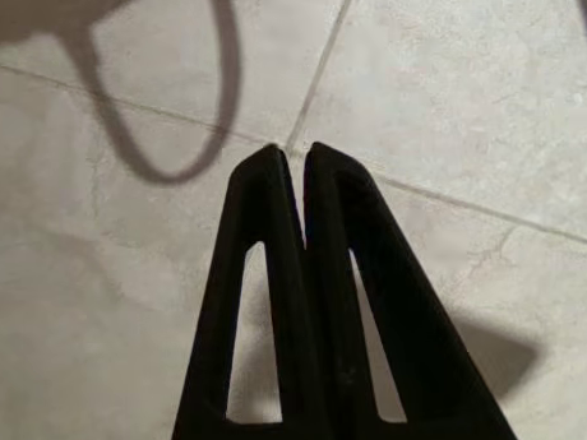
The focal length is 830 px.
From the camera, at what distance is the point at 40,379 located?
0.437 m

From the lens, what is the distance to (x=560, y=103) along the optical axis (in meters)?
0.373

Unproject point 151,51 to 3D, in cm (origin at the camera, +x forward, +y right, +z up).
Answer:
(35.2, -6.2, 7.2)

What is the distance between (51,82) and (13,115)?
25mm

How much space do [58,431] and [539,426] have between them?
0.265 metres

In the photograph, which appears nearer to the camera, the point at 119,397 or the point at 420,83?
the point at 420,83

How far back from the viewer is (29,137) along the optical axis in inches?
14.50

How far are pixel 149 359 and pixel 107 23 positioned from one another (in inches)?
7.11

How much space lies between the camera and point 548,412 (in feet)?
1.518

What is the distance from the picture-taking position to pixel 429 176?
0.387m

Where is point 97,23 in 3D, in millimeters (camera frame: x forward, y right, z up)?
(344, -83, 83)

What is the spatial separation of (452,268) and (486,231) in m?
0.025

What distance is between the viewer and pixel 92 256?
400mm

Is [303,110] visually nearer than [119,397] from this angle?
Yes

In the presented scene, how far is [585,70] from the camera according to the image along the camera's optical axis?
366 mm

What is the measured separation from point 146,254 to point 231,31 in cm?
11.9

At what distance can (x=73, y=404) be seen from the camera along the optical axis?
44.6cm

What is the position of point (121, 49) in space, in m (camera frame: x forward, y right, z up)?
(0.350, -0.074, 0.073)

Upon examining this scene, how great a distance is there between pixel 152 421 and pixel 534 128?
25.1 centimetres

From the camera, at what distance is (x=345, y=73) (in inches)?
14.20
